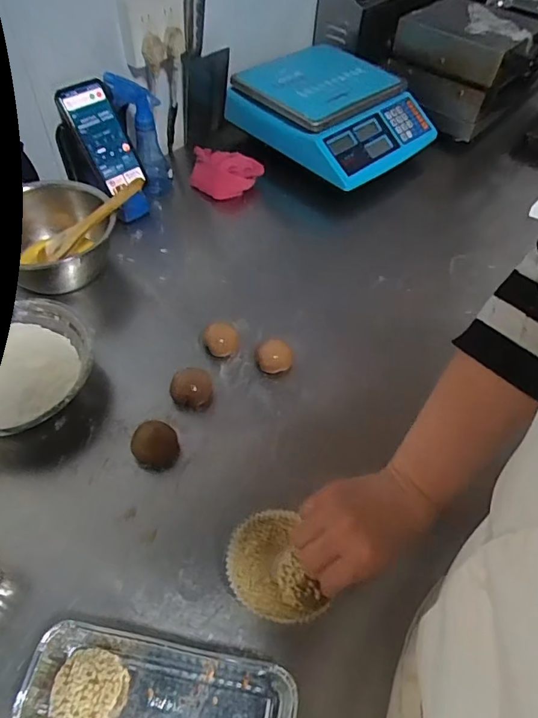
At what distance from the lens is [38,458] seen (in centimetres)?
51.2

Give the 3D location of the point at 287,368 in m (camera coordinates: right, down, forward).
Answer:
(0.023, 0.012, 0.585)

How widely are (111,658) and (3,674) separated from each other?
0.088 m

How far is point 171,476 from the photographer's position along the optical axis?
0.509 metres

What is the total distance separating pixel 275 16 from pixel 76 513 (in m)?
1.041

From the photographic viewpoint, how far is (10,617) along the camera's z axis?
1.386 ft

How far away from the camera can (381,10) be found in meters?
1.057

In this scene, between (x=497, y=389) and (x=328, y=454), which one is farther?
(x=328, y=454)

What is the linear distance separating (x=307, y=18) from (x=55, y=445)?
3.205 ft

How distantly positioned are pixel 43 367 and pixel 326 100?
644 mm

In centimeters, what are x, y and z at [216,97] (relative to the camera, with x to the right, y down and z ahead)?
(-9.4, -47.0, 84.9)

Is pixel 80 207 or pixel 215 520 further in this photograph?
pixel 80 207

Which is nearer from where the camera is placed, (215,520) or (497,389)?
(497,389)

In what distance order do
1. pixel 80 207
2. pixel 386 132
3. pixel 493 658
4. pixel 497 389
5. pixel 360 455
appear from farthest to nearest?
1. pixel 386 132
2. pixel 80 207
3. pixel 360 455
4. pixel 497 389
5. pixel 493 658

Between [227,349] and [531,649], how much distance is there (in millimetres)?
458

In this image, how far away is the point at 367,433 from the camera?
55.9 centimetres

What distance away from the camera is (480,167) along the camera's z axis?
97.0 cm

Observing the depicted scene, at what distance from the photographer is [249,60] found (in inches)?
44.80

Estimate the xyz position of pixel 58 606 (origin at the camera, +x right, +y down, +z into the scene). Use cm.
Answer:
(-19.0, 22.4, 42.6)

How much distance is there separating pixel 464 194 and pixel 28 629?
1007 millimetres

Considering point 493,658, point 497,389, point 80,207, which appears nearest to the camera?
point 493,658

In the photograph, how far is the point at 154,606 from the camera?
0.429m

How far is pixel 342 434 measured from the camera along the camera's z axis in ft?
1.812
